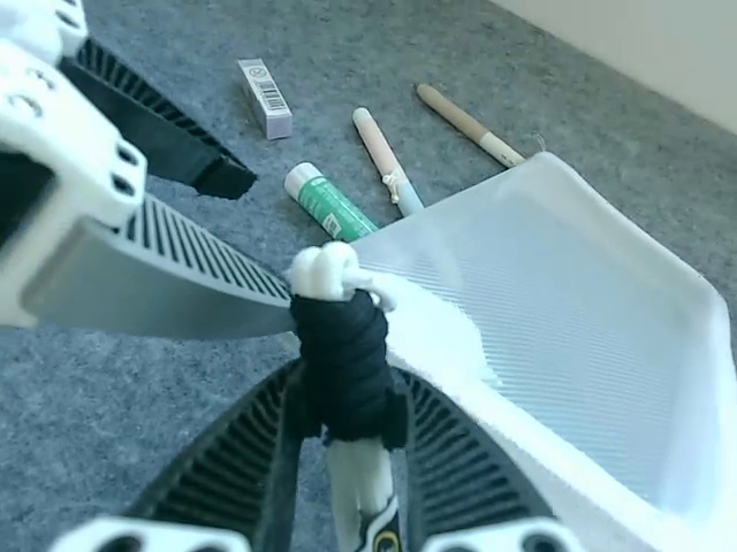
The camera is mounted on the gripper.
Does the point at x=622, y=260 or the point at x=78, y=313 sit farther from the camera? The farther one is the point at x=622, y=260.
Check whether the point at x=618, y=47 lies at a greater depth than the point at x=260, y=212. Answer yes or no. Yes
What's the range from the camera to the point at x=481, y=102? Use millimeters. It's about 366 millimeters away.
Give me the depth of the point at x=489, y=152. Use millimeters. That's 326 millimeters.
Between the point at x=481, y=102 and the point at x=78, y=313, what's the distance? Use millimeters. Estimated: 325 millimeters.
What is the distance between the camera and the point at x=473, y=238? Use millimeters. I'd say 272 millimeters.
